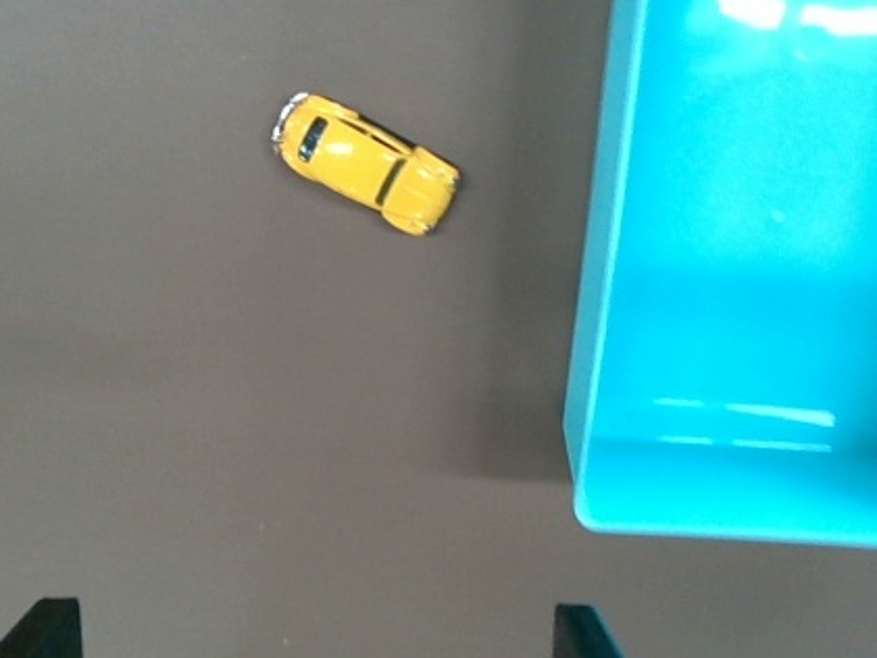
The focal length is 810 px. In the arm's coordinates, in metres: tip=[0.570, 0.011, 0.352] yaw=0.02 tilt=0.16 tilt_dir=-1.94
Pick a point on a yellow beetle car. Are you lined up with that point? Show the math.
Yellow beetle car: at (342, 150)
Going straight down, the gripper lands at: (389, 275)
Error right in the image ≈ -0.024 m
Error up in the image ≈ 0.079 m
Image right, in the arm's axes = (cos(yaw), sin(yaw)) = (cos(0.02), sin(0.02)) = (1.000, 0.020)
Image up, in the arm's axes = (-sin(yaw), cos(yaw)) = (-0.020, 1.000)
Move = error right × image right + error up × image up = -0.024 × (1.000, 0.020) + 0.079 × (-0.020, 1.000) = (-0.026, 0.079) m
Goal = tip + move = (0.570, 0.011) + (-0.026, 0.079) = (0.544, 0.090) m
Distance to move = √((-0.026)² + 0.079²) = 0.083 m
Lined up (within 0.02 m)? 0.083 ≥ 0.02, so no
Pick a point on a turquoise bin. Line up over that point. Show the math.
Turquoise bin: at (805, 346)
Going straight down, the gripper lands at: (389, 275)
Error right in the image ≈ 0.261 m
Error up in the image ≈ -0.046 m
Image right, in the arm's axes = (cos(yaw), sin(yaw)) = (cos(0.02), sin(0.02)) = (1.000, 0.020)
Image up, in the arm's axes = (-sin(yaw), cos(yaw)) = (-0.020, 1.000)
Move = error right × image right + error up × image up = 0.261 × (1.000, 0.020) + (-0.046) × (-0.020, 1.000) = (0.262, -0.041) m
Goal = tip + move = (0.570, 0.011) + (0.262, -0.041) = (0.832, -0.030) m
Distance to move = √(0.262² + (-0.041)²) = 0.265 m
Already lined up (within 0.02 m)? 0.265 ≥ 0.02, so no
